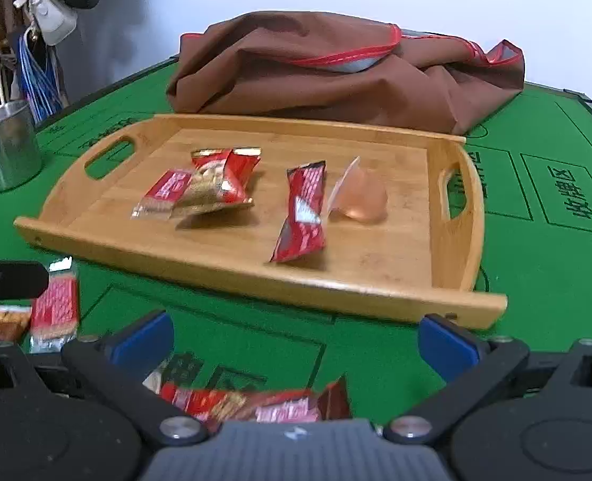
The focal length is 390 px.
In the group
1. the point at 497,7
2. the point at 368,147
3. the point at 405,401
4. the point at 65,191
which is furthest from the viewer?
the point at 497,7

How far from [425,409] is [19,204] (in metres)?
0.45

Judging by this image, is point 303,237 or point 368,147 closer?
point 303,237

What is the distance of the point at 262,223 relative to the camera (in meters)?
0.30

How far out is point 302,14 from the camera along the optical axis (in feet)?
1.42

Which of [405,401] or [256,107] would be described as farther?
[256,107]

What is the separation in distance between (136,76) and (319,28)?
501 millimetres

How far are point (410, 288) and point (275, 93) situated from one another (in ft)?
0.95

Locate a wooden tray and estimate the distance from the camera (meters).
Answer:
(386, 294), 0.216 meters

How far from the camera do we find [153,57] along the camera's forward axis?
0.97 metres

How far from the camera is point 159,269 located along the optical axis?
257 millimetres

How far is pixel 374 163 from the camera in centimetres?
37.8

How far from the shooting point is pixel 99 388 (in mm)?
67

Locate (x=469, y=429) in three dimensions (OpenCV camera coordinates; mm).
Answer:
(28, 31, 55)

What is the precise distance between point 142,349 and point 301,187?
0.23 meters

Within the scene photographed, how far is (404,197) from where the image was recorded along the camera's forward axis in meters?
0.33

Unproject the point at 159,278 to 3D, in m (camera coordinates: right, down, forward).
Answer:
(-0.097, 0.028, 0.269)

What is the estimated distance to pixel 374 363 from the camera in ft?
0.69
